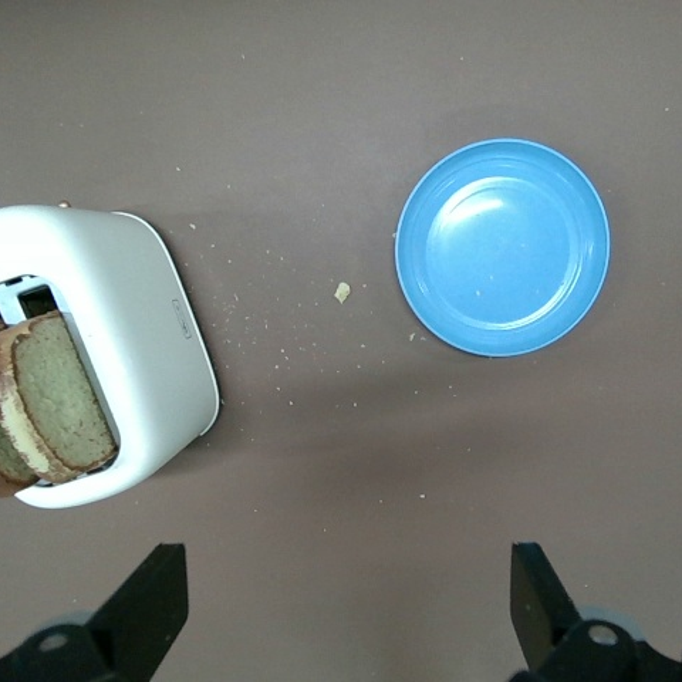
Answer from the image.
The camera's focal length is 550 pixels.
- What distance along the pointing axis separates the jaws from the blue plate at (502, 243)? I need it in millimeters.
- 369 millimetres
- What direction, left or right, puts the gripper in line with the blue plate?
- right
